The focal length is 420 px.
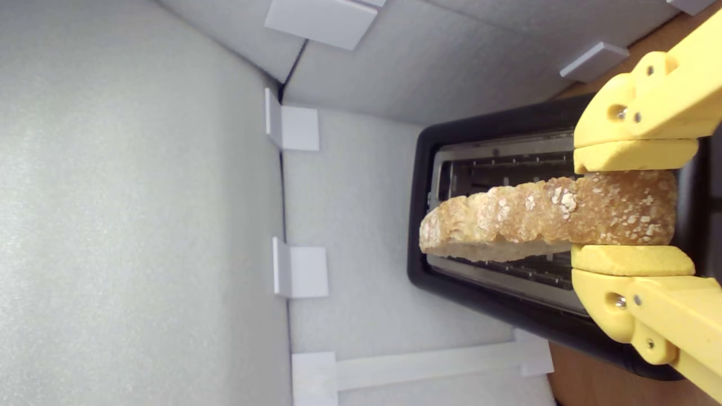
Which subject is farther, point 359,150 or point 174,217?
point 359,150

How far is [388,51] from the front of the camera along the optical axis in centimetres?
61.7

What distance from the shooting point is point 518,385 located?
705mm

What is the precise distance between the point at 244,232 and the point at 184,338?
15.7cm

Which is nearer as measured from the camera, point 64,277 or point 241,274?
point 64,277

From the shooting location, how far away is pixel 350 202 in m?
0.697

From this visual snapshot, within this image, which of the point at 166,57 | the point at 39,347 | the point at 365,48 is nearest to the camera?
the point at 39,347

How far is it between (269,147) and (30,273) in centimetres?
37.9

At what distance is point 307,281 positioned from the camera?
0.605 m

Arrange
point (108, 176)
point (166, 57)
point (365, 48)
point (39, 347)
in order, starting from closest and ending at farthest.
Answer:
point (39, 347), point (108, 176), point (166, 57), point (365, 48)

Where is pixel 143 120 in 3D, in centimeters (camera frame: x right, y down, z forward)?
(-19.9, -9.0, 40.7)

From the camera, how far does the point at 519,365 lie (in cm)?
71.1

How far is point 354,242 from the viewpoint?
670mm

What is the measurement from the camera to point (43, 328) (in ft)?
0.912

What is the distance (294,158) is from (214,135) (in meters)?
0.204

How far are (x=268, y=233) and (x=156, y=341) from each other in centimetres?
23.2

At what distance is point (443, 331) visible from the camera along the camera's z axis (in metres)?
0.677

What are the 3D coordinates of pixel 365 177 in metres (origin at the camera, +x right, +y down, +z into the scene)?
(0.031, -0.062, 0.729)

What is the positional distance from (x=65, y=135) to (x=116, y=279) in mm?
129

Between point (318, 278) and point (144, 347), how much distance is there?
30.7 centimetres

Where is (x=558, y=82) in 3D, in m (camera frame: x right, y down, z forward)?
(0.353, -0.219, 0.704)

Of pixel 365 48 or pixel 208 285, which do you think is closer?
pixel 208 285

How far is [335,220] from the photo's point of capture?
2.200 ft
